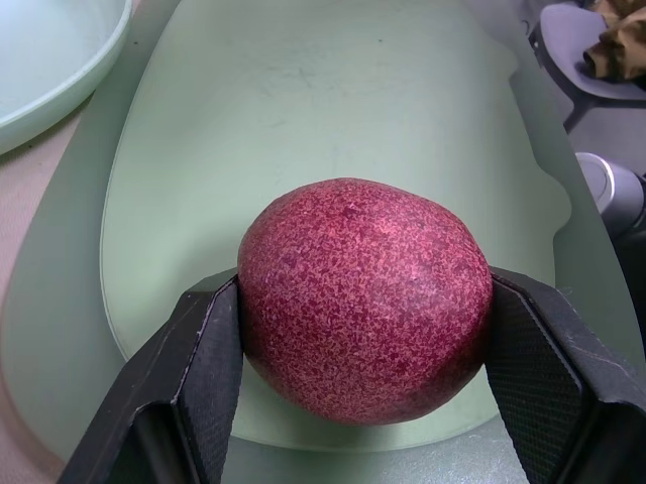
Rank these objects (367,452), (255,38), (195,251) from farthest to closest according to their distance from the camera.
(255,38), (195,251), (367,452)

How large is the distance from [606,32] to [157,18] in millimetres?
950

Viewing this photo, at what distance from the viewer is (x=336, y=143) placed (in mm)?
162

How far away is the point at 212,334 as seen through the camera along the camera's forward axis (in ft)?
0.249

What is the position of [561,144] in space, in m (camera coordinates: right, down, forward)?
(0.108, -0.045, 0.179)

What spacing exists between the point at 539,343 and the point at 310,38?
18.3 cm

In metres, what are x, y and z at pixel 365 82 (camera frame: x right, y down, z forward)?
(0.020, -0.076, 0.186)

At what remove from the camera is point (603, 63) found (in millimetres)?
797

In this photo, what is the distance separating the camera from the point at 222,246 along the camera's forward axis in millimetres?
130

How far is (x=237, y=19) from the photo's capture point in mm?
200

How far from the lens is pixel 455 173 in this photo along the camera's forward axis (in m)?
0.161

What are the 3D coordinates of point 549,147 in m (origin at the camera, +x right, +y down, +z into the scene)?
(0.102, -0.043, 0.176)

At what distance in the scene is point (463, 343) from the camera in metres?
0.080

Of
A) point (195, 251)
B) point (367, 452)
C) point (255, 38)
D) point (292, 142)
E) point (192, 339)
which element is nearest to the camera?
point (192, 339)

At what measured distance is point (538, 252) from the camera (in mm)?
143

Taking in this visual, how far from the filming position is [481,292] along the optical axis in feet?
0.272

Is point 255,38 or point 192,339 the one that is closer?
point 192,339

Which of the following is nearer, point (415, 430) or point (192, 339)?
point (192, 339)

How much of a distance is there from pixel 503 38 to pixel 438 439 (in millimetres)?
219

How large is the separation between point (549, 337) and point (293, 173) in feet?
0.349

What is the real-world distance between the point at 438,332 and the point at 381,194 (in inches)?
1.29

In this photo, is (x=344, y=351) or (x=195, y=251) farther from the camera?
(x=195, y=251)

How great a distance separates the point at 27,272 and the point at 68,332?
0.97 inches
